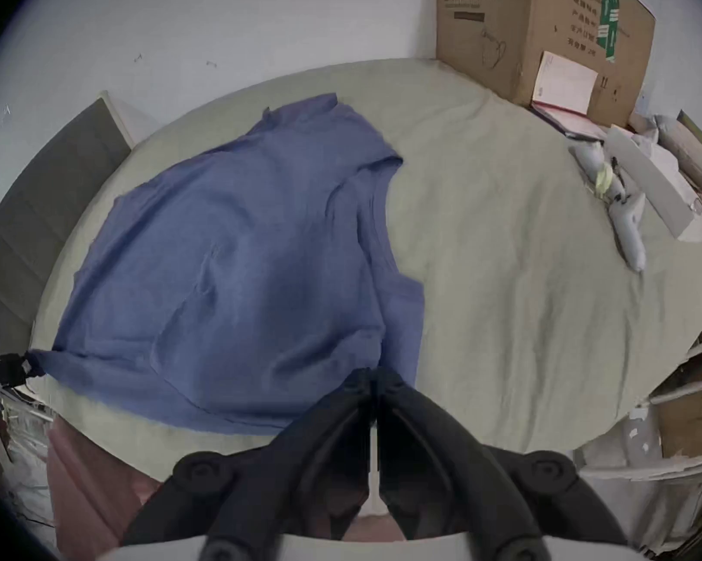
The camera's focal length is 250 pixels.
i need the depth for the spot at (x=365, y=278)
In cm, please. 20.0
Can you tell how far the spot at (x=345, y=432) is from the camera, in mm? 69
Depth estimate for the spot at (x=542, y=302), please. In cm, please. 16.8
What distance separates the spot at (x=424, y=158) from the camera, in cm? 28.3
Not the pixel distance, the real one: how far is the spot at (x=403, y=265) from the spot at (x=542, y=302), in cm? 12.9
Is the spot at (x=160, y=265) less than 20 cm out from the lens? No.
